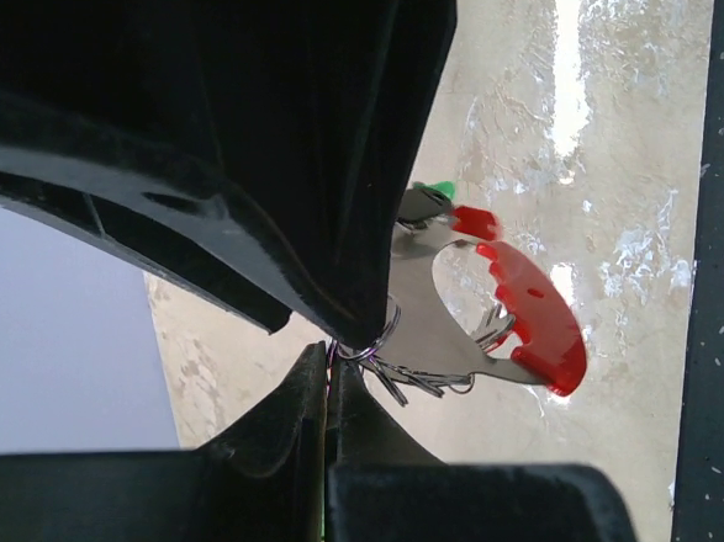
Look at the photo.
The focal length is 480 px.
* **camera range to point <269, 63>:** 7.1 centimeters
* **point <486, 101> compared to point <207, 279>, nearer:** point <207, 279>
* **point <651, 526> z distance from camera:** 40.9 centimeters
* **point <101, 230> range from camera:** 9.0 centimeters
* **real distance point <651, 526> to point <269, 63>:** 49.6 centimeters
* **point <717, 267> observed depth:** 33.9 centimeters
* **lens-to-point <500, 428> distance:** 46.6 centimeters
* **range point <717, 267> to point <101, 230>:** 39.0 centimeters
